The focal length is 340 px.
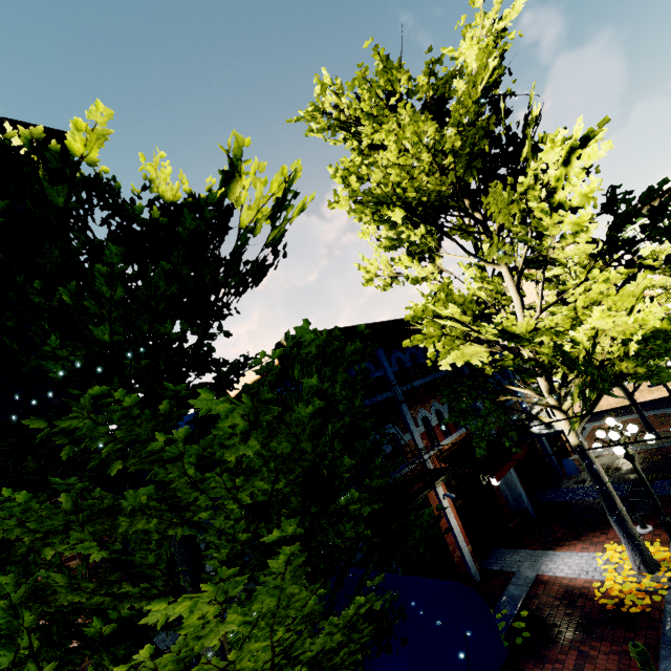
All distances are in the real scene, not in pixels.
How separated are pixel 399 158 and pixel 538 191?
3802 millimetres

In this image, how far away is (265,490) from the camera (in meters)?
2.38

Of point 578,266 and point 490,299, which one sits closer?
point 490,299

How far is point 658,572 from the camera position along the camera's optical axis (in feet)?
28.1

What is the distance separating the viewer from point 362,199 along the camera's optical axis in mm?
10211

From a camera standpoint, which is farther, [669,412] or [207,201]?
[669,412]

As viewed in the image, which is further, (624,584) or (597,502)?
(597,502)

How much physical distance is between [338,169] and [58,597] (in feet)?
32.4

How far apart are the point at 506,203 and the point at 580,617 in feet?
33.6

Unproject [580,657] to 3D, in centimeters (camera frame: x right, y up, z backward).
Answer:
(531, -699, -727)

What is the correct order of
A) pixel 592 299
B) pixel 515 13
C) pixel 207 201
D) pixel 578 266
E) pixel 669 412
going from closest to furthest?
pixel 207 201, pixel 592 299, pixel 515 13, pixel 578 266, pixel 669 412

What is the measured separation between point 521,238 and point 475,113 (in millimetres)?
5584

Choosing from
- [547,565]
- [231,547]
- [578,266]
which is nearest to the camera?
[231,547]

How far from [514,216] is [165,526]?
12.4 m

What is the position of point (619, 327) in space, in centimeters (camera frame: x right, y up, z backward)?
(600, 17, -710)

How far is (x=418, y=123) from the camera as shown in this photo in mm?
8992

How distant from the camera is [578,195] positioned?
7.10 metres

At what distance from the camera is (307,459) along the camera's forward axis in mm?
2352

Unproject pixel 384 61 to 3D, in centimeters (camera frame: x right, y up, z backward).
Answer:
(129, 723, -885)

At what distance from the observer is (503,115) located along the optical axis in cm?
939

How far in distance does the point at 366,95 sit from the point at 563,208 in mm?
5985

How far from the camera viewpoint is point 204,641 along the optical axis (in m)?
1.89

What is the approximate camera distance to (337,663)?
258 cm
